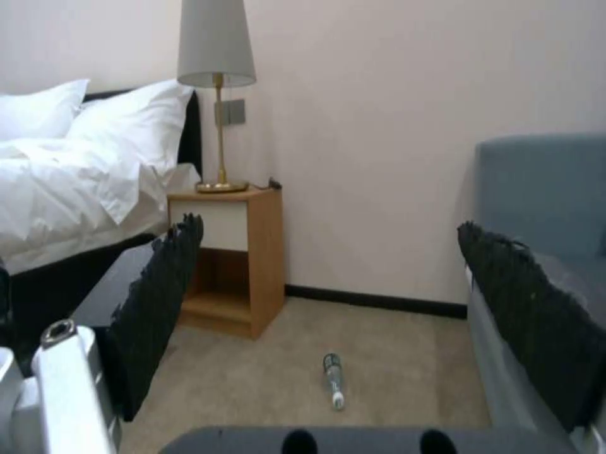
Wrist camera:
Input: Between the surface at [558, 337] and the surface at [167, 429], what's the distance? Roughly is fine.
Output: The distance separating the surface at [558, 337] and the surface at [167, 429] is roughly 1.0 meters.
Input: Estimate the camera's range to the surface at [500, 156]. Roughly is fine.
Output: The camera's distance to the surface at [500, 156] comes out to 1.1 meters.
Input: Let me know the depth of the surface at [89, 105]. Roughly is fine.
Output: The picture puts the surface at [89, 105] at a depth of 1.6 meters.
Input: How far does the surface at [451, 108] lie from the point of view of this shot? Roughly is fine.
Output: The camera's distance to the surface at [451, 108] comes out to 1.2 meters.
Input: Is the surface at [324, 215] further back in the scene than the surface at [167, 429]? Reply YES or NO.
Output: YES
